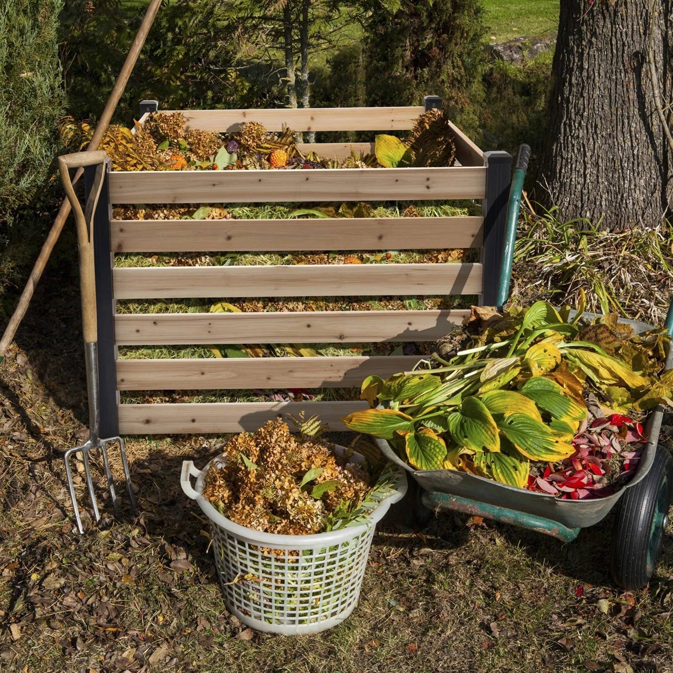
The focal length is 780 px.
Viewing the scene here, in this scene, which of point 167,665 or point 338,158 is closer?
point 167,665

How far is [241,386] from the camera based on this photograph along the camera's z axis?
11.5 feet

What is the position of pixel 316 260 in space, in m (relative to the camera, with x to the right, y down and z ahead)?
(-0.09, -0.34, 3.45)

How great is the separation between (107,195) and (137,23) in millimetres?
2633

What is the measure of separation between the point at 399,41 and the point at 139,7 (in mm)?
2078

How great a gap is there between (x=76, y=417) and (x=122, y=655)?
1579mm

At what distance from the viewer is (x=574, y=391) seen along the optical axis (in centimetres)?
260

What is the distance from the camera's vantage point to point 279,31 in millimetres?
5039

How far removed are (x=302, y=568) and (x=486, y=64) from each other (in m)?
4.91

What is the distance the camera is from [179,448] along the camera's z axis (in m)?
3.63

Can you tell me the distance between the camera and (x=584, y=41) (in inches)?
164

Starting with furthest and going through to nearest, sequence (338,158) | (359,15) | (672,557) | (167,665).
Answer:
(359,15) → (338,158) → (672,557) → (167,665)

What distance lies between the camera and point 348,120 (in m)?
4.24

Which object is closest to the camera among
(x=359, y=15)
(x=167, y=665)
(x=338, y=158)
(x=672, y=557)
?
(x=167, y=665)

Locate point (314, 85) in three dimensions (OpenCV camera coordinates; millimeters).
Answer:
(-177, -2009, 6270)

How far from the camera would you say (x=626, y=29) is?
408 cm

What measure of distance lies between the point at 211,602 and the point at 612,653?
52.6 inches

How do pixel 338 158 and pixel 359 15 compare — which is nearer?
pixel 338 158

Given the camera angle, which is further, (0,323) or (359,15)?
(359,15)

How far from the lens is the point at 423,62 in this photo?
18.8ft

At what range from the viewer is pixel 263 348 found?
11.7ft

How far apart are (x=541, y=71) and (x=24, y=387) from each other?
5.18m

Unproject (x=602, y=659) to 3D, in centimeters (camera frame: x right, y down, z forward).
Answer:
(85, 104, 252)
